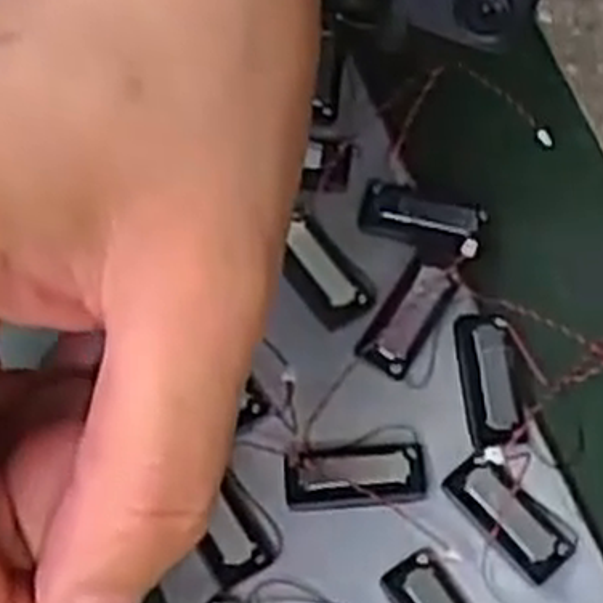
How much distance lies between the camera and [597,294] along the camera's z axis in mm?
267

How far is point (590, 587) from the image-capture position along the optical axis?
0.243 meters

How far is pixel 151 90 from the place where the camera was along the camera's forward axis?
18.1 cm

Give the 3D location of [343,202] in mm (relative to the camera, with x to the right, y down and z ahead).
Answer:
(9, -21, 267)

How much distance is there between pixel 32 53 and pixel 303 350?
9.9 centimetres

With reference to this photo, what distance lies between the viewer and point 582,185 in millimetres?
279

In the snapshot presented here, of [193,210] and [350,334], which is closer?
[193,210]

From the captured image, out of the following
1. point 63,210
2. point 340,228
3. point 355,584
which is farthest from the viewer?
point 340,228

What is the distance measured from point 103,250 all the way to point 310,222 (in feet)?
0.297

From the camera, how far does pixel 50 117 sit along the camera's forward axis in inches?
6.95

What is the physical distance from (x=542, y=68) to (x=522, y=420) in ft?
0.284

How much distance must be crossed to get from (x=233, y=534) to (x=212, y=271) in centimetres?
7.7

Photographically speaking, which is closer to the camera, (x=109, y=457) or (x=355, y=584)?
(x=109, y=457)

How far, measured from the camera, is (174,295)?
18.2 centimetres

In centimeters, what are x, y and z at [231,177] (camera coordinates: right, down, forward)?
(-1.0, -1.8, 18.4)

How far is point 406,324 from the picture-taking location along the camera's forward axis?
25.3 cm

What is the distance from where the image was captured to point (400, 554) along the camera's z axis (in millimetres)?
243

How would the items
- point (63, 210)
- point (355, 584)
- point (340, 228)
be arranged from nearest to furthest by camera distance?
point (63, 210) < point (355, 584) < point (340, 228)

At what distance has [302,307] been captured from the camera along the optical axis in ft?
0.862

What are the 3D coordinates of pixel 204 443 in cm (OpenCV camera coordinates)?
(-1.4, 2.1, 18.6)

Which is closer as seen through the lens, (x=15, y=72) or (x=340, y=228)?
(x=15, y=72)

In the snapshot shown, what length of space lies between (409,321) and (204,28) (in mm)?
88

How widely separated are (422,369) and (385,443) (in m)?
0.017
